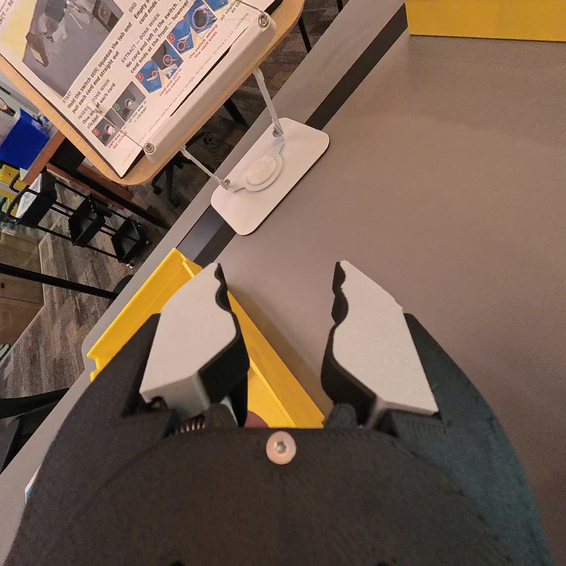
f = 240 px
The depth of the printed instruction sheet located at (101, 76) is 0.287 meters.
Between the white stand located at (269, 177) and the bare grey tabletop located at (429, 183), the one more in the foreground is the bare grey tabletop.
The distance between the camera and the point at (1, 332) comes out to 2.407 meters.
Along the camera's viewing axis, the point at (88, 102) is 0.295 meters out.
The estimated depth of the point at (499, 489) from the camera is 0.046 meters.
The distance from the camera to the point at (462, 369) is 0.226 meters.
